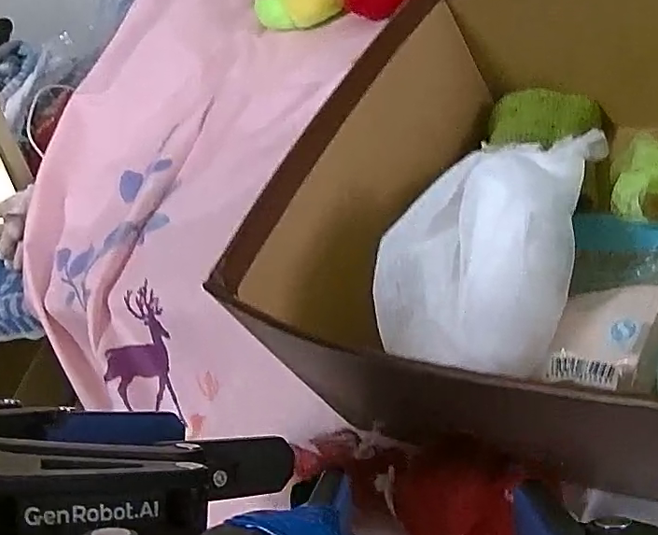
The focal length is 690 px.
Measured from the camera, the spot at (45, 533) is 13.4 cm away.
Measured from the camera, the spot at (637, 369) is 22.1 cm away.
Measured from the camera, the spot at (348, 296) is 30.3 cm away.
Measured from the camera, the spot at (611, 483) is 20.7 cm away.
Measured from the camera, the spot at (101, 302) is 56.0 cm away.
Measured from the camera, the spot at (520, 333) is 22.8 cm away.
